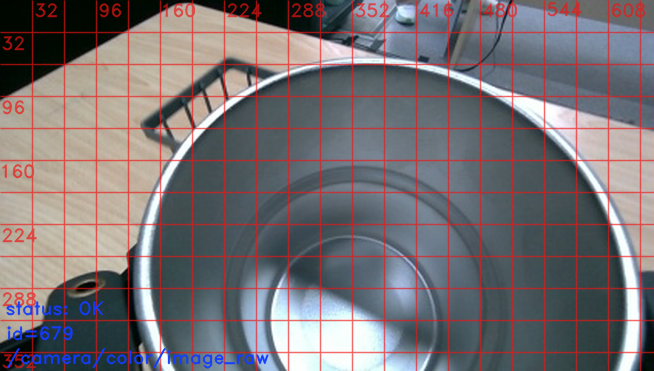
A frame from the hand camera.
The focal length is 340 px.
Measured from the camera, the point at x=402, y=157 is 3.4 inches away.
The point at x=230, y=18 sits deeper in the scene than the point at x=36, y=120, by 5.9 inches.
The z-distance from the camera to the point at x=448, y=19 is 72.7 inches.
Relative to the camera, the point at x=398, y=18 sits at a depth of 71.2 inches.
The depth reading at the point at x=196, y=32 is 19.0 inches.
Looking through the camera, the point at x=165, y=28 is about 19.4 inches away.
